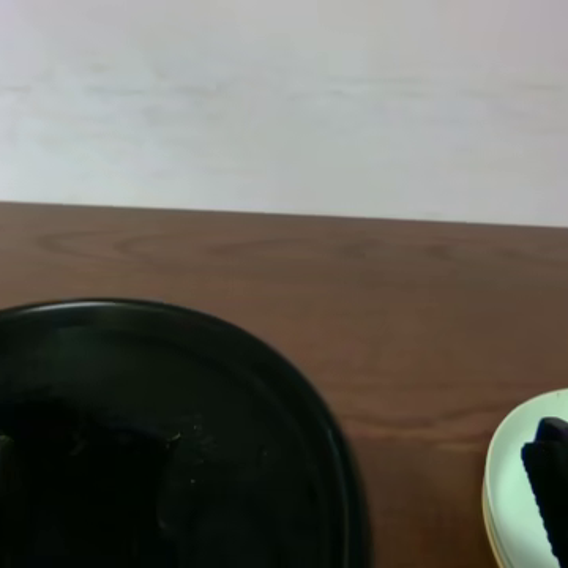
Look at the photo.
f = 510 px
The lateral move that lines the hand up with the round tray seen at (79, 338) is 14 centimeters left.
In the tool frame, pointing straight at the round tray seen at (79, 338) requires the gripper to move down.
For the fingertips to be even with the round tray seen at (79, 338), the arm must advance 27 centimeters.
